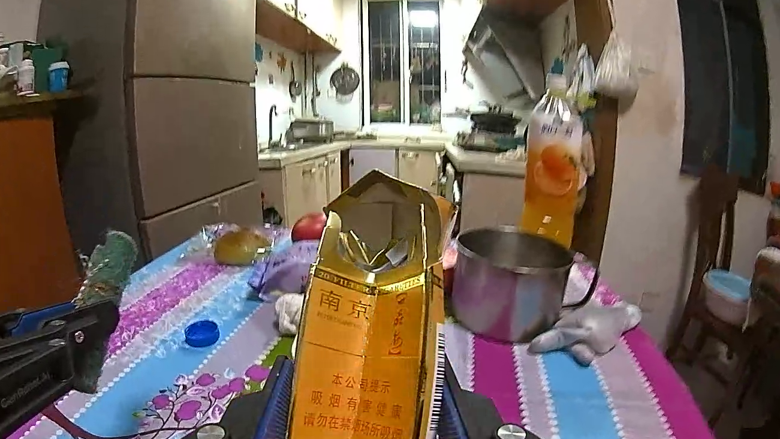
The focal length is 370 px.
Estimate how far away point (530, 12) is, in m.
1.513
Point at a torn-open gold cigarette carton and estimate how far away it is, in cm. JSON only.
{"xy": [371, 334], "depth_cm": 11.8}
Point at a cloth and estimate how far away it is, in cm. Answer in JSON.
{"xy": [108, 258], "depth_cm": 17.2}
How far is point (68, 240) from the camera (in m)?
0.750
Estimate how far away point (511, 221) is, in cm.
152.3
